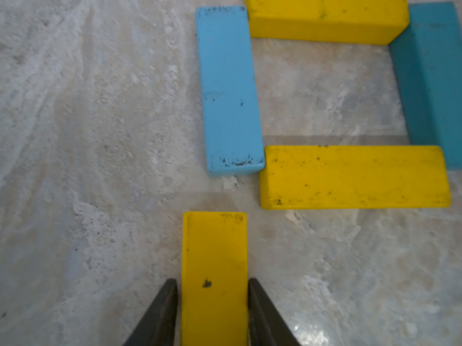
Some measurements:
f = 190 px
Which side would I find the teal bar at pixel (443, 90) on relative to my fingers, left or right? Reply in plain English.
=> To center on the teal bar at pixel (443, 90), the arm must translate right.
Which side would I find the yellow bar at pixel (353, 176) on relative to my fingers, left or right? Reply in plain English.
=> To center on the yellow bar at pixel (353, 176), the arm must translate right.
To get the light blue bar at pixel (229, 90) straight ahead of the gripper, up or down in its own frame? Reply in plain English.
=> To aim directly at the light blue bar at pixel (229, 90), the end effector must shift, in its own frame, up.
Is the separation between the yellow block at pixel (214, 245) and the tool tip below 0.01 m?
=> no
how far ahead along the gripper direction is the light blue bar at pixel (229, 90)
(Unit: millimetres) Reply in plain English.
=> The forward distance from the fingertips along the gripper's axis to the light blue bar at pixel (229, 90) is 46 mm.
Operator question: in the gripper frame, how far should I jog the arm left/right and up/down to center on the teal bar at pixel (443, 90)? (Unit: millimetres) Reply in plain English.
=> Aligning the claw with the teal bar at pixel (443, 90) in gripper coordinates takes 123 mm to the right and 80 mm up.
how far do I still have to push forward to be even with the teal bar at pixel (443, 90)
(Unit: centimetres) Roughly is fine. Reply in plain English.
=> Along the gripper's pointing direction, the teal bar at pixel (443, 90) lies ahead of the fingertips by 5 cm.
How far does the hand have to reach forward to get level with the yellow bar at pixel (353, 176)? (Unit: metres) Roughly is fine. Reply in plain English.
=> The gripper's remaining advance to be level with the yellow bar at pixel (353, 176) is 0.02 m.
